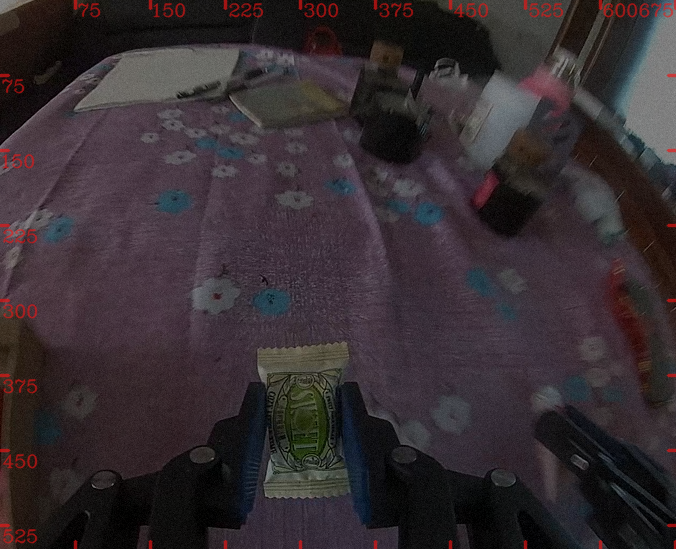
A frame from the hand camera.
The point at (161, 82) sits 12.5in from the camera.
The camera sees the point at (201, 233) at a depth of 7.8in.
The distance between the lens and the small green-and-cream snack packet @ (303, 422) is 4.4in.
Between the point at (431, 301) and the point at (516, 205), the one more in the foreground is the point at (431, 301).
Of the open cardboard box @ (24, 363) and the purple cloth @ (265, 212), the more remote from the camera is the purple cloth.
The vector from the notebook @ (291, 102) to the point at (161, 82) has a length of 6.7in.
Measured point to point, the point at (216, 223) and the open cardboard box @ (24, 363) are 5.7in apart.
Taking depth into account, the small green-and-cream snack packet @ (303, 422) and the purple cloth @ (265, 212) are 5.9in apart.
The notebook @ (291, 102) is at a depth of 12.8in.
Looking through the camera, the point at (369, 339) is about 7.2in away.
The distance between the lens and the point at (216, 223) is 8.1in.
